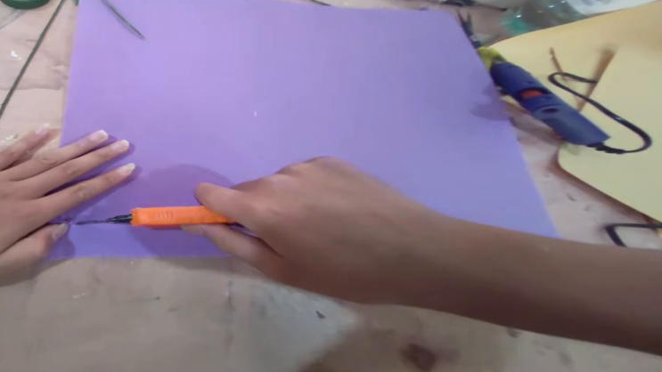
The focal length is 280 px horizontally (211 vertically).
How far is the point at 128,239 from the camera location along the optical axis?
7.37 inches

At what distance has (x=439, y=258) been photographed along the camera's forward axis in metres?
0.191

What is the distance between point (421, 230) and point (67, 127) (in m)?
0.231

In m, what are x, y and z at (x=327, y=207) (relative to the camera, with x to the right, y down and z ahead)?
(0.000, 0.015, 0.177)

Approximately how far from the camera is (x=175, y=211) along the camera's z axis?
0.576ft

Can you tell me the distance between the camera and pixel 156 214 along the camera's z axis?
0.171 metres

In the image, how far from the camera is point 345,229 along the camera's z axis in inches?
6.92

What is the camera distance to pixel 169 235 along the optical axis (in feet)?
0.682

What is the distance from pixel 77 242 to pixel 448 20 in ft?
1.771

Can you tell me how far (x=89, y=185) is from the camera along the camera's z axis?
16.3cm

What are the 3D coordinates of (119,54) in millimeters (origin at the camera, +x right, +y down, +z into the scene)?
(-154, -154, 198)

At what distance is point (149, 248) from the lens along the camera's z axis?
0.198 m

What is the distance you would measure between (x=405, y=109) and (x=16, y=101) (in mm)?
384

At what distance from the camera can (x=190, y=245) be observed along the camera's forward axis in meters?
0.218

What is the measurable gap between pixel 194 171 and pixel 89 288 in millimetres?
141

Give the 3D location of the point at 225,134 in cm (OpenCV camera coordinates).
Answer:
(-7.2, -5.6, 25.7)

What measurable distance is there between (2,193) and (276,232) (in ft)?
0.546
